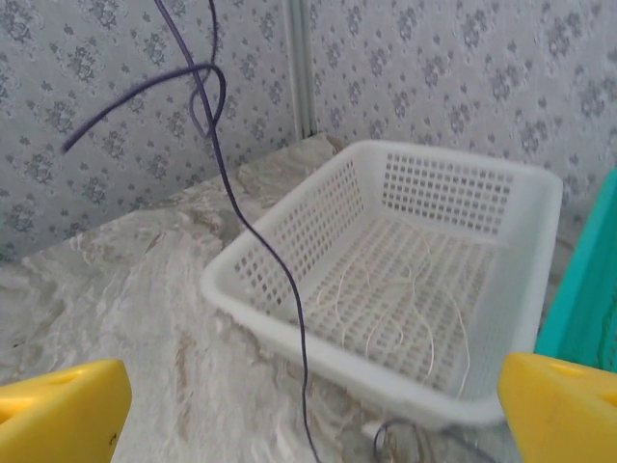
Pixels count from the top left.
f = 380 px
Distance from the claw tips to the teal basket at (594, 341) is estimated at 39.2cm.
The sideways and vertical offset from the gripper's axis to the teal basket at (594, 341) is 27.7cm to the right and 18.0cm down.
